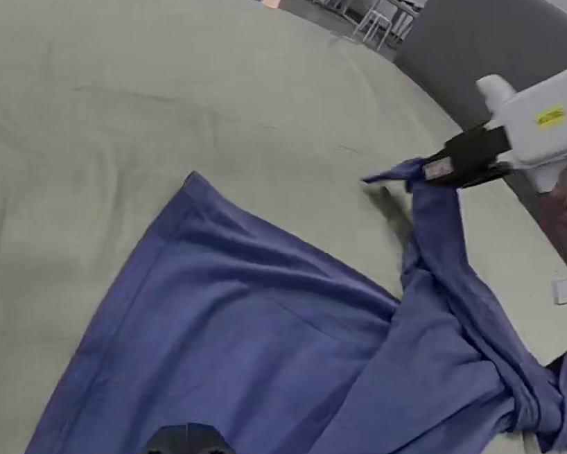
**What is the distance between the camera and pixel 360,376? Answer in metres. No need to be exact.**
0.28 metres

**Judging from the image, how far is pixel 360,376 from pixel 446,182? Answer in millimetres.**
254 millimetres

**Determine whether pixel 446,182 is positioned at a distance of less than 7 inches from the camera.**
no

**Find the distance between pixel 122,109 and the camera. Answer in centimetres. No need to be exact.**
37 centimetres

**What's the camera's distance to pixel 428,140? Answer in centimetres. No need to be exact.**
84 centimetres

